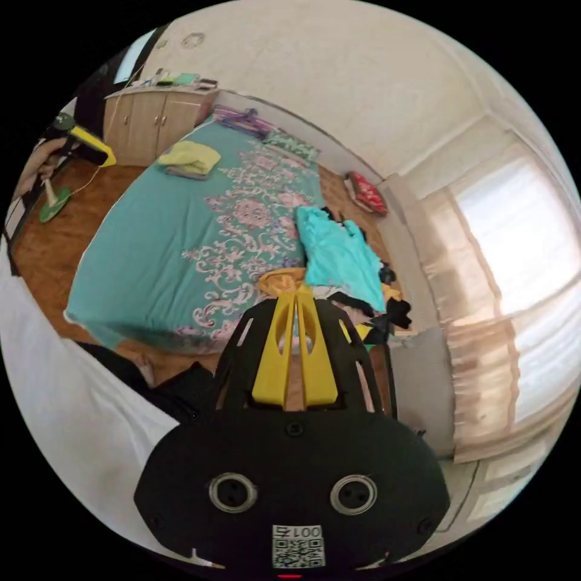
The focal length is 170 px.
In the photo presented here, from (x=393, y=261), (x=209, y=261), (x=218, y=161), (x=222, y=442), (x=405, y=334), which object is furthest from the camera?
(x=393, y=261)

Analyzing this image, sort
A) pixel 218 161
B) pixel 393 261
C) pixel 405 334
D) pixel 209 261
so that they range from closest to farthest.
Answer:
1. pixel 209 261
2. pixel 218 161
3. pixel 405 334
4. pixel 393 261

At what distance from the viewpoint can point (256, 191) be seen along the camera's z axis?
113.9 cm

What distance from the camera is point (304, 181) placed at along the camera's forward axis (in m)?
1.590

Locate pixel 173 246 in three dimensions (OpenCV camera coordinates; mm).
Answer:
(-548, -240, 676)

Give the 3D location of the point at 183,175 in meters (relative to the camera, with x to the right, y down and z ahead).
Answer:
(-0.710, -0.807, 0.833)

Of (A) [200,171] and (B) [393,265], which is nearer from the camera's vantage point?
(A) [200,171]

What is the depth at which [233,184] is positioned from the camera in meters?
1.050

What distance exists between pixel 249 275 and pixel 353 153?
104.07 inches

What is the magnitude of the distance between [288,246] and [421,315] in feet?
6.052

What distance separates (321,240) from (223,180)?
84.5 cm

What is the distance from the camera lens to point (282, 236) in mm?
1082

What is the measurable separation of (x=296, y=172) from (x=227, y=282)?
5.261 feet

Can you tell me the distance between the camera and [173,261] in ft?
2.132

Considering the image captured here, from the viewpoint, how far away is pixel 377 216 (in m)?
2.390

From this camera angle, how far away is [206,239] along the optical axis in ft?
2.610

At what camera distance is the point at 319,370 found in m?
0.069

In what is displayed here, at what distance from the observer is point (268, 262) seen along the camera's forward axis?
3.112 feet

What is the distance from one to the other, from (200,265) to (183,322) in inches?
11.02

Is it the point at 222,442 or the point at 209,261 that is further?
the point at 209,261

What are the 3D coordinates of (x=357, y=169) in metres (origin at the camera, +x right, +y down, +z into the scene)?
(1.102, -2.073, 2.187)

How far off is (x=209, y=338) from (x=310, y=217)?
3.442ft

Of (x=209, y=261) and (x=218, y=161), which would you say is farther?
(x=218, y=161)
